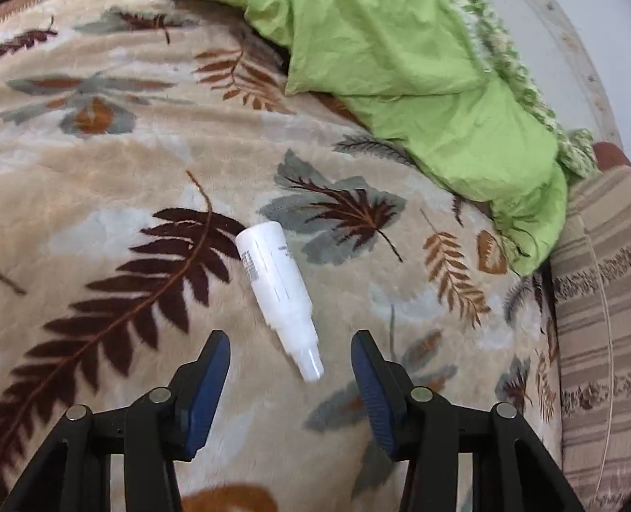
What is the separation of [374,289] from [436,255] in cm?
13.8

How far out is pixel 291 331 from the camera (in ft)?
0.550

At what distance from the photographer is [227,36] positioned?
0.300 metres

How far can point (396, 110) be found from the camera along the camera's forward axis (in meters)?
0.401

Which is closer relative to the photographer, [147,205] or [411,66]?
[147,205]

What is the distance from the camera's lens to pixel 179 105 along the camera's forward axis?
0.702ft

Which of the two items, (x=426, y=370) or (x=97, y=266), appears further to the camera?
(x=426, y=370)

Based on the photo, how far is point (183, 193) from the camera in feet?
0.592

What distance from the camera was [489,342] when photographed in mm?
326

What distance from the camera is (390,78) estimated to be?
33.5 cm

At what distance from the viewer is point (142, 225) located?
15.5cm

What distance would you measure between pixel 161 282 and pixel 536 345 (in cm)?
61.2

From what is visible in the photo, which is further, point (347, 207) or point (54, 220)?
point (347, 207)

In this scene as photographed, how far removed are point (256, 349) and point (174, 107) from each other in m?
0.205

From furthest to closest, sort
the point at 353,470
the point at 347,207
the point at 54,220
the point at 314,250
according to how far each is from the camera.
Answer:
the point at 347,207 → the point at 314,250 → the point at 353,470 → the point at 54,220

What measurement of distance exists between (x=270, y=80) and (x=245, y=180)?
0.593 feet

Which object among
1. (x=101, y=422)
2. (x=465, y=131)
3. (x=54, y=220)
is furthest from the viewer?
(x=465, y=131)

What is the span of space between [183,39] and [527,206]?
716 mm

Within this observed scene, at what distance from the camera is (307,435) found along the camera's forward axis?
155 mm

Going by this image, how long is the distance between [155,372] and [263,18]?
366 millimetres

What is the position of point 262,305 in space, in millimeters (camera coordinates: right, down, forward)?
(-31, 29, 170)

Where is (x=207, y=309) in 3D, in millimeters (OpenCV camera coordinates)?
(-61, 30, 158)

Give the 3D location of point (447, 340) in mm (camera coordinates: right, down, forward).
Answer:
(137, 85, 276)
